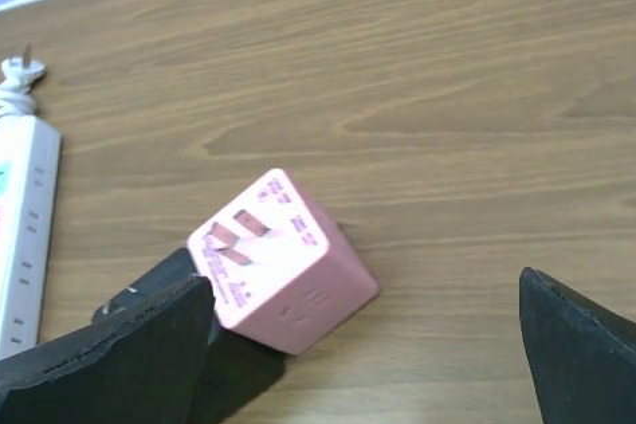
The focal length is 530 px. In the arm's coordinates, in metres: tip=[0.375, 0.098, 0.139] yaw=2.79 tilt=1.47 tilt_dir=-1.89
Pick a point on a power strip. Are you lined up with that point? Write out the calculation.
Power strip: pixel (6, 172)
Where the gripper would land, going straight down: (455, 391)
Error right in the image ≈ -0.313 m
Error up in the image ≈ 0.178 m
Image right, in the arm's axes = (cos(yaw), sin(yaw)) = (cos(2.79), sin(2.79)) = (-0.939, 0.344)
Image up, in the arm's axes = (-sin(yaw), cos(yaw)) = (-0.344, -0.939)
Move = error right × image right + error up × image up = -0.313 × (-0.939, 0.344) + 0.178 × (-0.344, -0.939) = (0.233, -0.275) m
New position = tip + move = (0.375, 0.098) + (0.233, -0.275) = (0.608, -0.177) m
Distance to move = √(0.233² + (-0.275)²) = 0.360 m
Lined up (within 0.02 m)? 0.360 ≥ 0.02, so no
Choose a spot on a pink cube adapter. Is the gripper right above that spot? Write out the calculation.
Pink cube adapter: pixel (289, 277)
Where the gripper would land, going straight down: (455, 391)
Error right in the image ≈ -0.054 m
Error up in the image ≈ 0.037 m
Image right, in the arm's axes = (cos(yaw), sin(yaw)) = (cos(2.79), sin(2.79)) = (-0.939, 0.344)
Image up, in the arm's axes = (-sin(yaw), cos(yaw)) = (-0.344, -0.939)
Move = error right × image right + error up × image up = -0.054 × (-0.939, 0.344) + 0.037 × (-0.344, -0.939) = (0.038, -0.053) m
New position = tip + move = (0.375, 0.098) + (0.038, -0.053) = (0.413, 0.045) m
Distance to move = √(0.038² + (-0.053)²) = 0.065 m
Lined up (within 0.02 m)? 0.065 ≥ 0.02, so no
